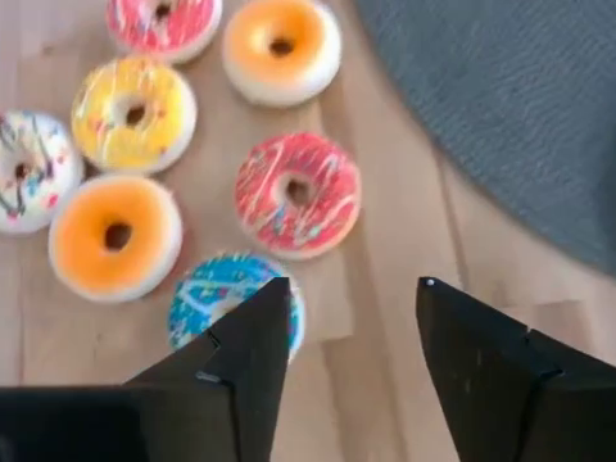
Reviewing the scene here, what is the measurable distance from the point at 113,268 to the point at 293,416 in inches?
3.35

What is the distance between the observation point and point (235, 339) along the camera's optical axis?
7.2 cm

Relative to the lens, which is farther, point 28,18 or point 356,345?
point 28,18

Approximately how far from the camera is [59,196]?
16.3cm

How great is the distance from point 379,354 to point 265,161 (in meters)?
0.085

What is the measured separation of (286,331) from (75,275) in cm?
9.8

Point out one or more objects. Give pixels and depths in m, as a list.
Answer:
- blue donut (212, 298): 0.149 m

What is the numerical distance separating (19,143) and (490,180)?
185mm

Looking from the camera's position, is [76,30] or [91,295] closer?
[91,295]

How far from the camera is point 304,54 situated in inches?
6.43

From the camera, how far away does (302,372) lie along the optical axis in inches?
6.25

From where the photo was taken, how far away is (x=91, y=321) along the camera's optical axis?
16.9cm

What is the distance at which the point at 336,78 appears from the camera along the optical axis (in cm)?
17.9

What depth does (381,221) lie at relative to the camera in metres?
0.167

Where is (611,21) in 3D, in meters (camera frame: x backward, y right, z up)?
(-0.172, 0.130, 0.090)

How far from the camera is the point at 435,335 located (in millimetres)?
98

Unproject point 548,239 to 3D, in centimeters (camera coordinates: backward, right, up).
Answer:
(-15.8, 9.3, -0.3)
